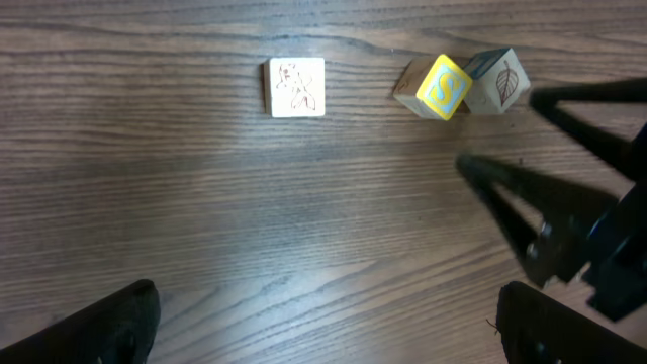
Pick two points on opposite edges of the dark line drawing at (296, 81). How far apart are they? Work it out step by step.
True span ≈ 2.2 cm
Opposite edges: (296, 65), (296, 108)
Span in the image = 108 - 65 = 43 px
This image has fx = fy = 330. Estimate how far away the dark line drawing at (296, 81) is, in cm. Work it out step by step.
Depth = focal length * true span / span in the image = 330 * 2.2 / 43 = 16.9 cm
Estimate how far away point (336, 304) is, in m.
0.252
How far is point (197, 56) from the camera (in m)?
0.183
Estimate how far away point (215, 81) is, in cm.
18.9
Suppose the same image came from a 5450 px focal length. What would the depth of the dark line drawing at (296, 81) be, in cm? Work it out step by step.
Depth = focal length * true span / span in the image = 5450 * 2.2 / 43 = 278.8 cm
